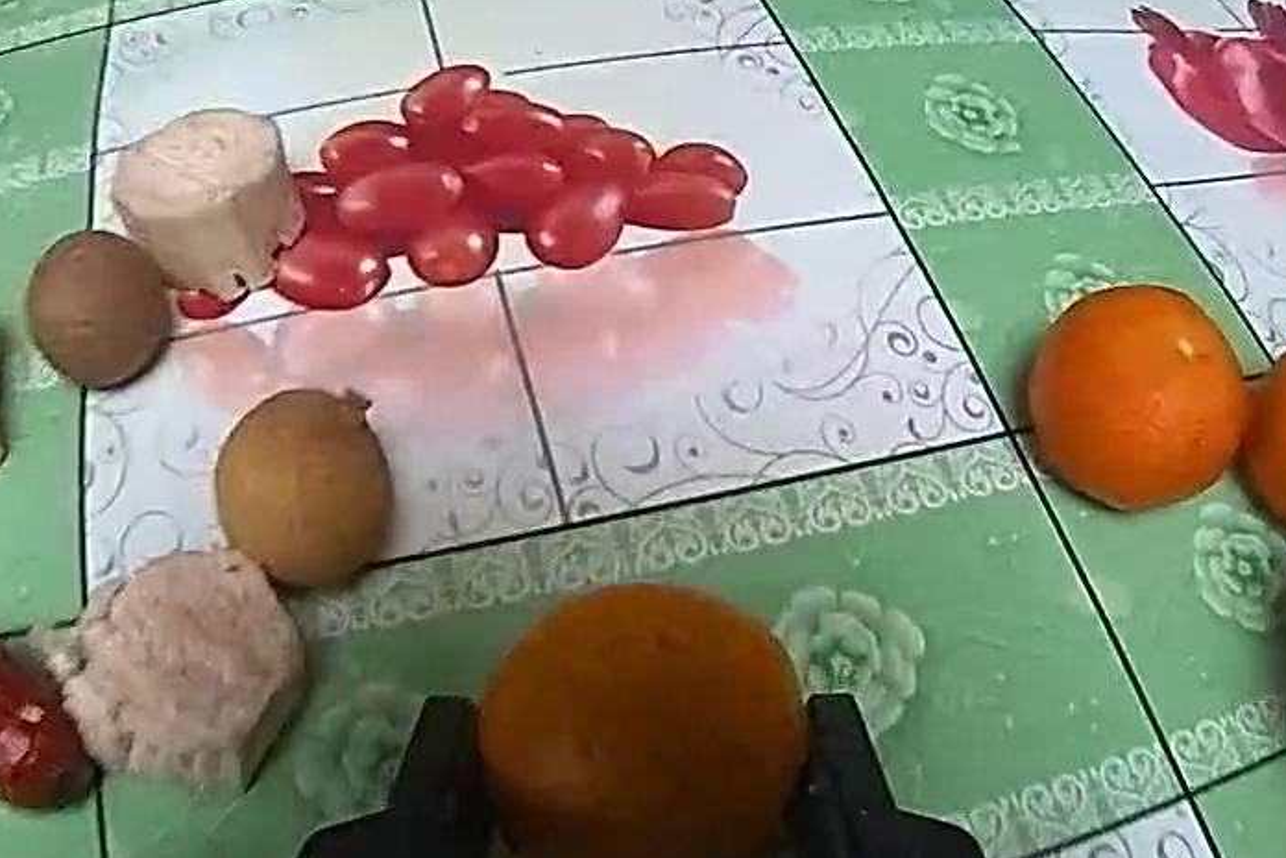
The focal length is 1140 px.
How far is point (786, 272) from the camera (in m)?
0.18
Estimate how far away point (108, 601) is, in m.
0.12
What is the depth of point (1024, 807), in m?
0.13
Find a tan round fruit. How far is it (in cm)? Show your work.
Position in the image: (305, 487)
Endpoints: (303, 389), (303, 587)
Size in pixels = 587 - 389 = 198 px
Physical size ~ 2.5 cm
Depth = focal length * physical size / size in pixels = 1140 * 2.5 / 198 = 14.4 cm
